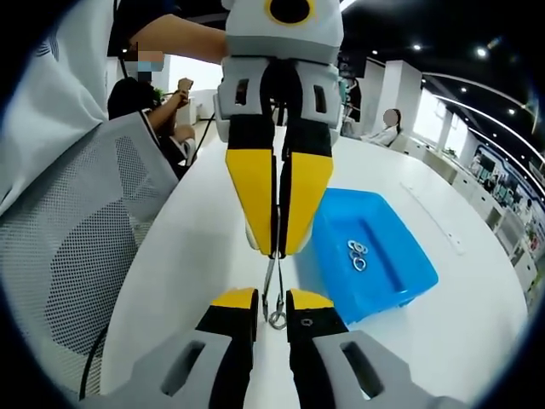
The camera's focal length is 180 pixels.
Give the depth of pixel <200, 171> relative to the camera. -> 0.349 meters.
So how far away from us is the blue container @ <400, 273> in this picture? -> 0.177 meters.
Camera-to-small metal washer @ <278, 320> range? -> 0.142 meters.
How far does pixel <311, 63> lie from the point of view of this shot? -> 0.093 meters.
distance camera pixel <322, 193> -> 0.080 meters.
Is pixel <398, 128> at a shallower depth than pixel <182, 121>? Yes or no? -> Yes.
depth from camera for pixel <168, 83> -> 3.127 meters.
